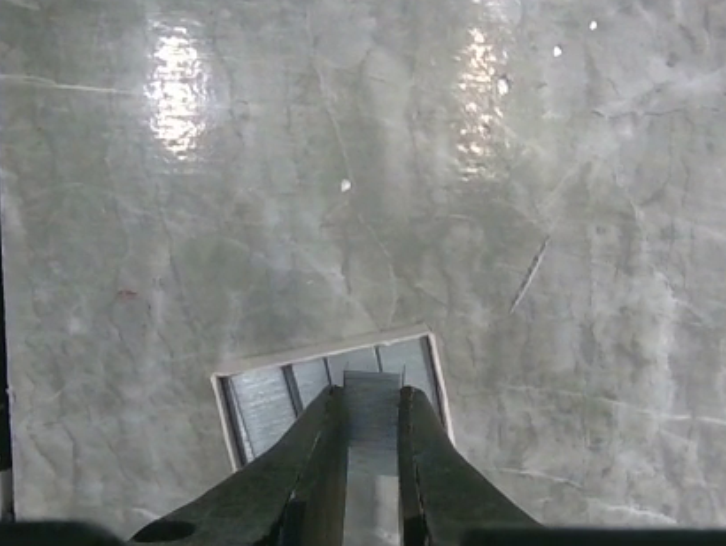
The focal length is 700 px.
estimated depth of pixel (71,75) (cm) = 16.5
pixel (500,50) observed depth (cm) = 16.8
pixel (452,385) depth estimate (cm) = 17.8
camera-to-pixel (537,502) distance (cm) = 18.3
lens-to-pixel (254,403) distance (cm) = 17.3
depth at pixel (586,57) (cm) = 16.9
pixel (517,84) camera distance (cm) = 16.9
